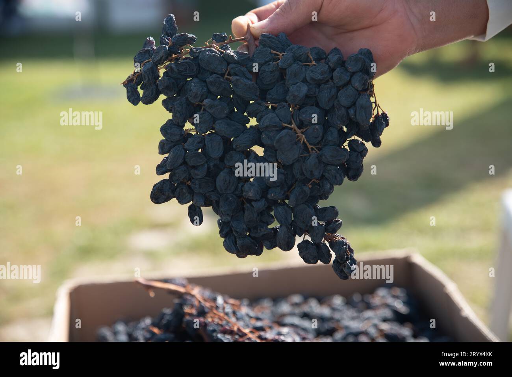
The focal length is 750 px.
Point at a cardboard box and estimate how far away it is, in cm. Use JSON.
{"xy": [268, 284], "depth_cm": 78.9}
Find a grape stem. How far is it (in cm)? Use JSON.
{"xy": [201, 300], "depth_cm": 63.8}
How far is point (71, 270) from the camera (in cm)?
117.3
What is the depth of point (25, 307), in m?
1.071
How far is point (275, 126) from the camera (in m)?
0.551
